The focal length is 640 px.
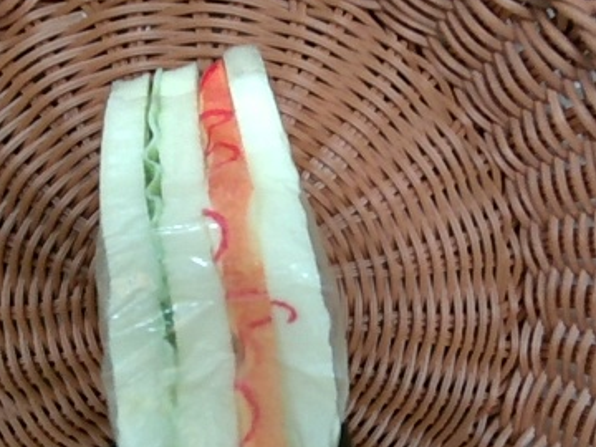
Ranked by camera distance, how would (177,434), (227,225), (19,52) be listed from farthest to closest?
1. (19,52)
2. (227,225)
3. (177,434)

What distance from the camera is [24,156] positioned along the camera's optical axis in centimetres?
21.0

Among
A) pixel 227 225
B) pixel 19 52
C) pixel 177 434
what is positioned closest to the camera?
pixel 177 434

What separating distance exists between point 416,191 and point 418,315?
43 millimetres

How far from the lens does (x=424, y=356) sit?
0.224 m

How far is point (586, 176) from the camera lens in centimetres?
19.4

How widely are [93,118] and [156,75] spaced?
0.132 ft

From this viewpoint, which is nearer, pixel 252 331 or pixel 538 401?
pixel 252 331

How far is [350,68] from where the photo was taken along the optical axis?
213 millimetres

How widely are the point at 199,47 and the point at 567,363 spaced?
0.516ft

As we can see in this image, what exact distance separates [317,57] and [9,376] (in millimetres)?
151

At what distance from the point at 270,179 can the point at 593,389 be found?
0.408ft

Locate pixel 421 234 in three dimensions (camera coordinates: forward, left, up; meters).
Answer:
(0.220, -0.042, -0.004)

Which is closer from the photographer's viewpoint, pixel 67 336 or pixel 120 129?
pixel 120 129

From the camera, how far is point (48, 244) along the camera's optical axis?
21.5 centimetres

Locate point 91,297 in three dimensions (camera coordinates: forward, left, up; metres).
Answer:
(0.219, 0.071, -0.025)

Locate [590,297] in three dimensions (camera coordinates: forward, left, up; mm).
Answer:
(201, -91, -23)

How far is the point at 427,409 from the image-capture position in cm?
22.7

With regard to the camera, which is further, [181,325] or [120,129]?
[120,129]

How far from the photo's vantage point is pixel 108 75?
209 millimetres

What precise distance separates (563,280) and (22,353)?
183 millimetres

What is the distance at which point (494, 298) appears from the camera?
22.3cm

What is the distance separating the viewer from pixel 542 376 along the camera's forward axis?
8.55 inches
